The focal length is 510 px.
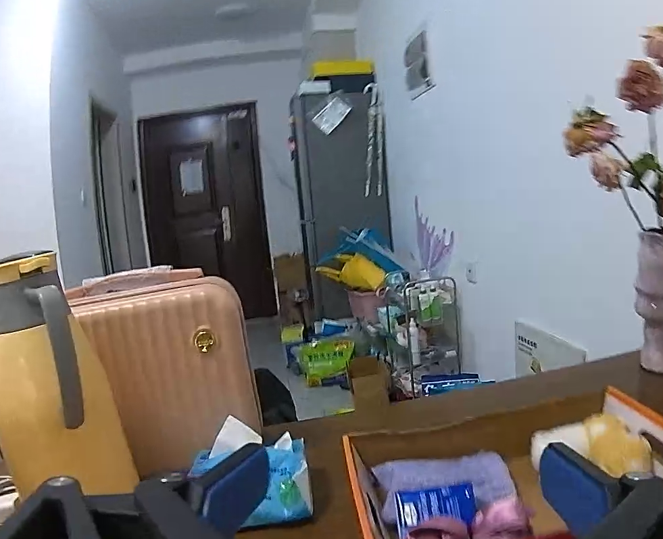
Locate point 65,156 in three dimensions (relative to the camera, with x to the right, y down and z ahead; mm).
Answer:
(-1638, -717, 2740)

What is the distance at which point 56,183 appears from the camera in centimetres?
256.0

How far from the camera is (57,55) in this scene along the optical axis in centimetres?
253.4

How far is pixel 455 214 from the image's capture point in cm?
222.3

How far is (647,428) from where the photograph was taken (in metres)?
0.45

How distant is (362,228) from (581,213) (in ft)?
6.73

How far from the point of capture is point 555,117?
134.0 cm

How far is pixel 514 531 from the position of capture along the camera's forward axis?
0.35 metres

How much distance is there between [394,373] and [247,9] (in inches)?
121.43

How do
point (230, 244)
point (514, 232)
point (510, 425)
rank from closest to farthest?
1. point (510, 425)
2. point (514, 232)
3. point (230, 244)

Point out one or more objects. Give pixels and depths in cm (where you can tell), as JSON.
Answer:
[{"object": "blue tissue pack", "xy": [281, 480]}, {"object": "folded purple cloth", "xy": [449, 474], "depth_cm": 47.7}, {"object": "white-and-yellow plush toy", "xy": [601, 440], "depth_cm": 45.9}, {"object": "peach suitcase", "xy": [169, 362], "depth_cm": 56.9}, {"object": "yellow thermos jug", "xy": [47, 378], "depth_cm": 39.7}, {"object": "blue handkerchief pack", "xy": [434, 504], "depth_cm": 42.0}]

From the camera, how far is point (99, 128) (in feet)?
12.28

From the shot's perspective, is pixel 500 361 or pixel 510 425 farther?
pixel 500 361

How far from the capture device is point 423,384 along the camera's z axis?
219.5 cm

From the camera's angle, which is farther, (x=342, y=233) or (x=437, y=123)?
(x=342, y=233)

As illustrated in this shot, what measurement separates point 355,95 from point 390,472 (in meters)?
3.00

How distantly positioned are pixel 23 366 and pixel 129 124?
4604mm

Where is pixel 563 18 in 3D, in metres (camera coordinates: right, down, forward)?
(0.623, -0.739, 1.205)
